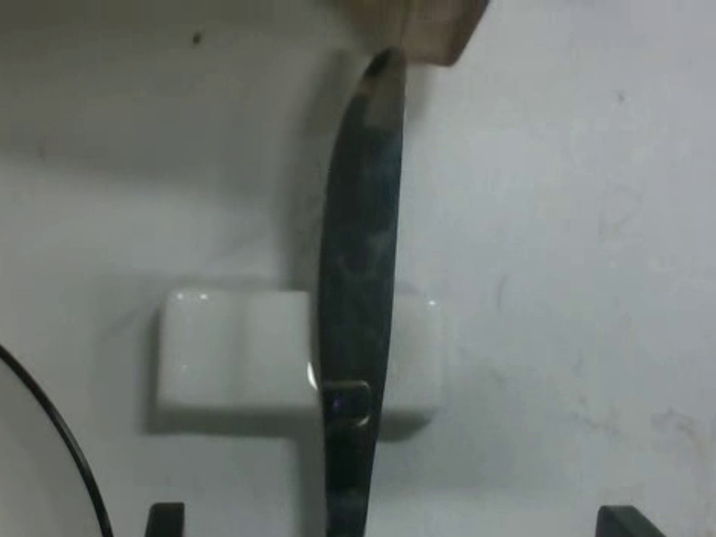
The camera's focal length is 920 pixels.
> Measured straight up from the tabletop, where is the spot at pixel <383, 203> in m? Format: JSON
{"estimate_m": 0.021}
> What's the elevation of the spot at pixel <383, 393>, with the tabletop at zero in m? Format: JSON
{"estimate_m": 0.017}
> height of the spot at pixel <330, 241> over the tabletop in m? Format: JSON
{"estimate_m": 0.020}
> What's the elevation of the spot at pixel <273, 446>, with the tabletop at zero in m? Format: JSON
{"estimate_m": 0.000}
